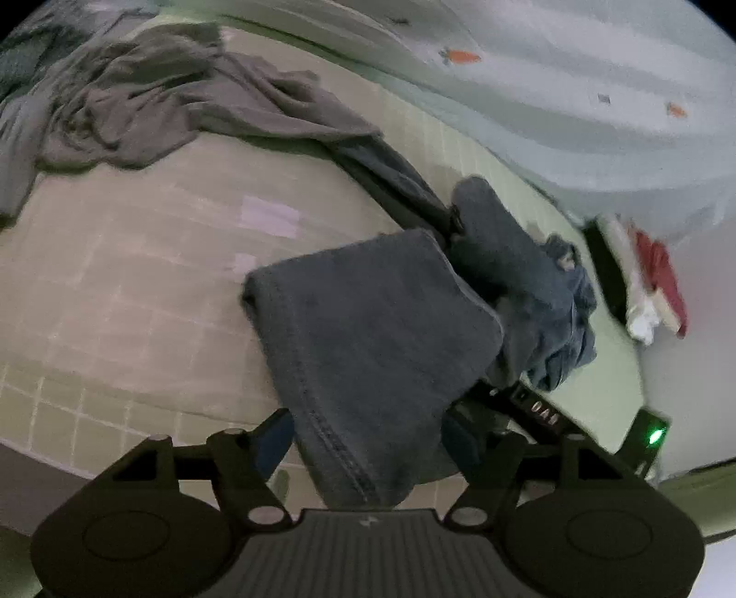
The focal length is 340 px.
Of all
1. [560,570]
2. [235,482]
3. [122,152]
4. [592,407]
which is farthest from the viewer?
[592,407]

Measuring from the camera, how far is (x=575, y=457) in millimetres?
74

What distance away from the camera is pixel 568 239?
719 mm

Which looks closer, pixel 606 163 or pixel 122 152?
pixel 122 152

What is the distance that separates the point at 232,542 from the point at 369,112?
21.86 inches

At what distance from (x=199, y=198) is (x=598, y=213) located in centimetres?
92.9

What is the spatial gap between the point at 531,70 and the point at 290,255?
0.54m

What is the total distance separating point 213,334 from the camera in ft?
0.80

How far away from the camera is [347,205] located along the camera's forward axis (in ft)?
1.19

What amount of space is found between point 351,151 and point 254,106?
0.462ft

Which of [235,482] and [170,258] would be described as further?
[170,258]

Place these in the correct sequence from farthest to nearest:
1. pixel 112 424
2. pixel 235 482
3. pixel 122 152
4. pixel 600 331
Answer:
pixel 600 331, pixel 122 152, pixel 112 424, pixel 235 482

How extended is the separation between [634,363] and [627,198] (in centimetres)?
44.8

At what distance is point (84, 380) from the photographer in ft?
0.59

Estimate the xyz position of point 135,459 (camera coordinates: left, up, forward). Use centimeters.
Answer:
(6.2, -3.6, 7.2)

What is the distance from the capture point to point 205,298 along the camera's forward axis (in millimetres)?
250

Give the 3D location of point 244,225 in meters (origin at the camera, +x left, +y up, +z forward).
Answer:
(0.113, 0.093, 0.291)

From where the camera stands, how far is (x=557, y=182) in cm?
67.4

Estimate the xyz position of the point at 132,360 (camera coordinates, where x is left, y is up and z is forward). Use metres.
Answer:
(0.169, -0.024, 0.205)

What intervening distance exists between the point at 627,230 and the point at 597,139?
31.3 centimetres

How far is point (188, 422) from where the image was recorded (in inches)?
8.41

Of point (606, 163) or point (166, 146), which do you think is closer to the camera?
point (166, 146)

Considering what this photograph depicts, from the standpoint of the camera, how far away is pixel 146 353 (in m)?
0.21
